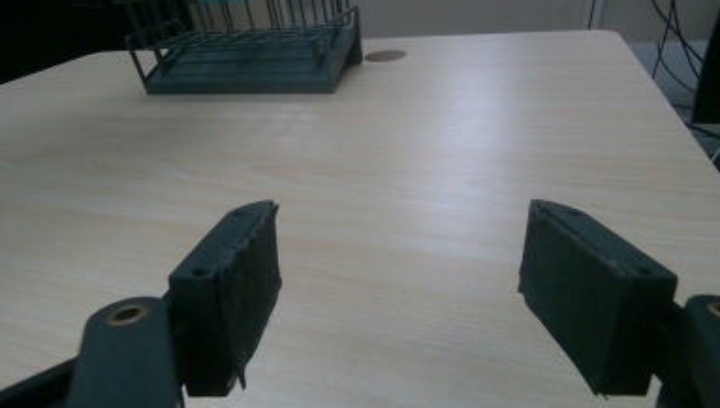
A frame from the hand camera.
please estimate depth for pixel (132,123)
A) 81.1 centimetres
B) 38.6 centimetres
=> B) 38.6 centimetres
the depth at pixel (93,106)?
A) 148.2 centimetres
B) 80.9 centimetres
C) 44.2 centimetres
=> C) 44.2 centimetres
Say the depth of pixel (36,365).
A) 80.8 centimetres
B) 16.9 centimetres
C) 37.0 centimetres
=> B) 16.9 centimetres
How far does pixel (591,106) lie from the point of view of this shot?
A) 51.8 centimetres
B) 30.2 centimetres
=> B) 30.2 centimetres
